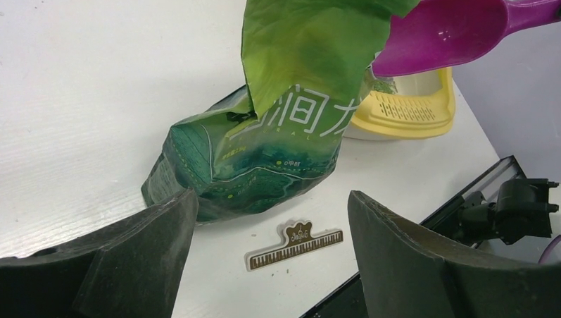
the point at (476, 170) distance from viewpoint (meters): 0.664
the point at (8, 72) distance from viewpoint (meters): 0.325
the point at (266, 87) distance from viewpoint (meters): 0.193
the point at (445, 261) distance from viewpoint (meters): 0.062
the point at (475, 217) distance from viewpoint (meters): 0.529
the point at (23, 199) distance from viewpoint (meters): 0.293
